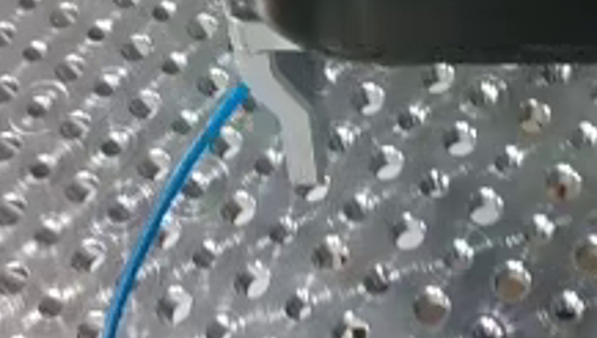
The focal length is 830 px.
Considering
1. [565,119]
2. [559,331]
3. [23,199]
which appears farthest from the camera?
[23,199]

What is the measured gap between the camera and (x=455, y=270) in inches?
7.81

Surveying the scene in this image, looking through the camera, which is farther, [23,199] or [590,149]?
[23,199]

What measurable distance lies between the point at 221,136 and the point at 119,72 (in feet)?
0.133

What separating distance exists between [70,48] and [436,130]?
0.114 meters

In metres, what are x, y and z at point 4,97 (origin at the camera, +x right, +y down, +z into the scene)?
(-0.085, -0.021, 0.257)

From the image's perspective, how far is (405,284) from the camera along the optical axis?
0.200 meters

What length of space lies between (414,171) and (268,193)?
0.126 ft

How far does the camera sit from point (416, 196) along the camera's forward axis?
0.209 meters

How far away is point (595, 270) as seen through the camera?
0.623 feet

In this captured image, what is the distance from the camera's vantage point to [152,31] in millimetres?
253

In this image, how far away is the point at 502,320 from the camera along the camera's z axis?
0.190 metres

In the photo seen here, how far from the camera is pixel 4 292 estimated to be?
0.744ft

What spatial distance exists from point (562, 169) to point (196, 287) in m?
0.096

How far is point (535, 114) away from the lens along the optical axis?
0.211 m

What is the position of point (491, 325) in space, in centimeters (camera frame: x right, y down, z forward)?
(4.4, 3.6, 19.1)

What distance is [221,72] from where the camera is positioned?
24.1cm

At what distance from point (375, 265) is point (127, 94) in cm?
9.0

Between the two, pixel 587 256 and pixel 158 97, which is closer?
pixel 587 256

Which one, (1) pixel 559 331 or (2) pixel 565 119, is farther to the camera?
(2) pixel 565 119

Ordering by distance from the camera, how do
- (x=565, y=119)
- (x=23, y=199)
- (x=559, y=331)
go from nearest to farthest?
(x=559, y=331) < (x=565, y=119) < (x=23, y=199)

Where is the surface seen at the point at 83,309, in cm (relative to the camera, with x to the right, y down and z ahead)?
(-5.3, 3.5, 21.9)
